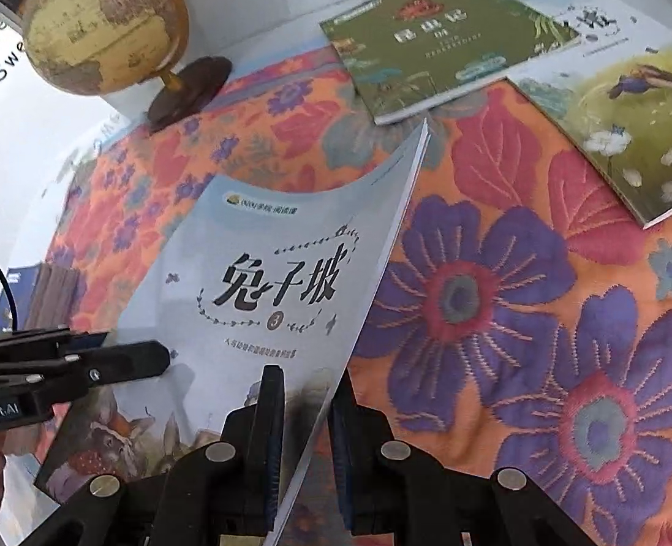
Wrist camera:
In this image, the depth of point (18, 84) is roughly 110.7 cm.
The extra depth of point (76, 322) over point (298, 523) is 16.1 cm.
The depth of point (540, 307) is 15.3 cm.
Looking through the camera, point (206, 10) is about 38.9 cm away.
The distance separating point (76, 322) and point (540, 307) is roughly 39.6 cm.
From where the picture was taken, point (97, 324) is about 29.9 cm away.
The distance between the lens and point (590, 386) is 12.8 cm.
